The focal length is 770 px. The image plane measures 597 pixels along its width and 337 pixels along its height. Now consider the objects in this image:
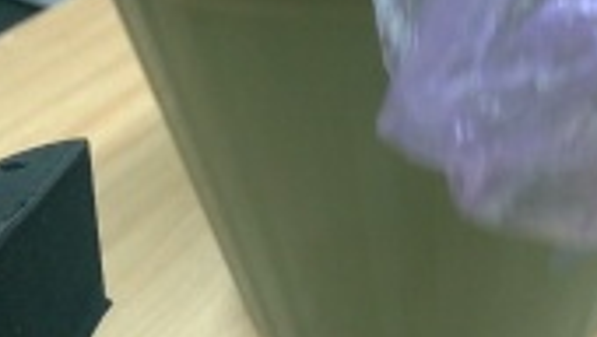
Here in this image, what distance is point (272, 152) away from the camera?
200mm

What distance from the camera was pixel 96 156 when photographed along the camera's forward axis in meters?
0.419

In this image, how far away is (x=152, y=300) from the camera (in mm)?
332

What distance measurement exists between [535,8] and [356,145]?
0.223 feet

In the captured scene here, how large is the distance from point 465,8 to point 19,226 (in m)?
0.083

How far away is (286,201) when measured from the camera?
8.35 inches

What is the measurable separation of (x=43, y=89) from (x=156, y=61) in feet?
0.998

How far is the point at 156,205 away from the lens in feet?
1.249

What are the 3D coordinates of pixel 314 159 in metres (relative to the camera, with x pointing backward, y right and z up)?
(-0.195, 0.004, 0.002)

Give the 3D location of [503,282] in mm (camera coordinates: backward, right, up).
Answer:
(-223, 61, -34)

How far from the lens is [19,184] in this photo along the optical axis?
88 mm

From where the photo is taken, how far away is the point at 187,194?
38.4 centimetres

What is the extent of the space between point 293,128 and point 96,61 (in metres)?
0.342

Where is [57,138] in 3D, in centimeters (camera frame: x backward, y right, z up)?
(-43.7, -13.6, 1.7)

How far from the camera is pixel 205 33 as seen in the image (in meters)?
0.177

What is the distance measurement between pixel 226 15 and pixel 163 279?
0.642ft

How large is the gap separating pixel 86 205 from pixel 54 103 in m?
0.390

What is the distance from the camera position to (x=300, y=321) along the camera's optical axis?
0.261 metres
